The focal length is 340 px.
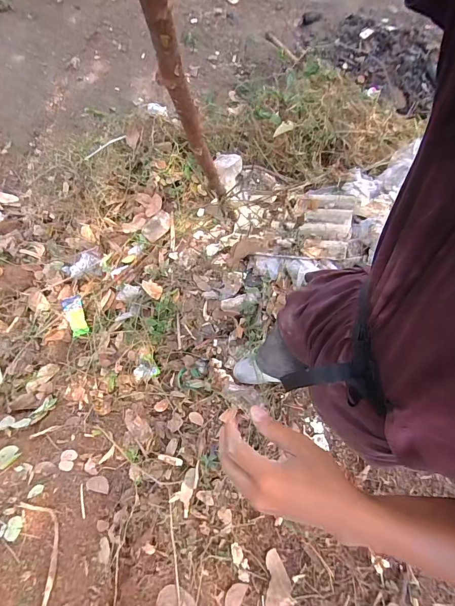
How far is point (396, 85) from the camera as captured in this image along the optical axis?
171.6 cm

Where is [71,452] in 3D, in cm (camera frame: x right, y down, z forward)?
(-50.6, 48.8, 110.6)

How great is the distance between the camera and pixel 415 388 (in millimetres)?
352

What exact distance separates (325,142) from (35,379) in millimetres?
1445

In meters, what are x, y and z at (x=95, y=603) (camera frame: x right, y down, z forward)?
(-0.340, 0.773, 0.875)

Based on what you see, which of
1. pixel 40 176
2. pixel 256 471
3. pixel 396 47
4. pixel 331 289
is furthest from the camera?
pixel 396 47

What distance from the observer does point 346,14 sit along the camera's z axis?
2.12 metres

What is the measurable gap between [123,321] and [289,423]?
2.405 feet

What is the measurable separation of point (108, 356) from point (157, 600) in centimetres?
75.2

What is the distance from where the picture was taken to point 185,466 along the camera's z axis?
43.30 inches

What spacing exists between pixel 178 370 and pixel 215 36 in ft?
6.65

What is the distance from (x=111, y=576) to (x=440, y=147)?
1.17 metres

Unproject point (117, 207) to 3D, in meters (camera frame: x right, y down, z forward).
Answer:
(-0.476, -0.414, 1.478)

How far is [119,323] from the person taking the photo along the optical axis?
4.318 ft

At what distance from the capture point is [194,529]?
39.55 inches

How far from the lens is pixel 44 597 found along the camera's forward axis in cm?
89.3

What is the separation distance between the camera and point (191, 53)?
1.98m

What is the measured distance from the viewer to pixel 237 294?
1.36 m

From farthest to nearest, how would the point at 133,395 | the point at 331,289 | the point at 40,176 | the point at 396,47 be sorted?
1. the point at 396,47
2. the point at 40,176
3. the point at 133,395
4. the point at 331,289

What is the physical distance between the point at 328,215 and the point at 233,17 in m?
1.64

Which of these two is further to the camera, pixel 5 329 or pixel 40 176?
pixel 40 176

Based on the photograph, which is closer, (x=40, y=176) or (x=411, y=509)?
(x=411, y=509)
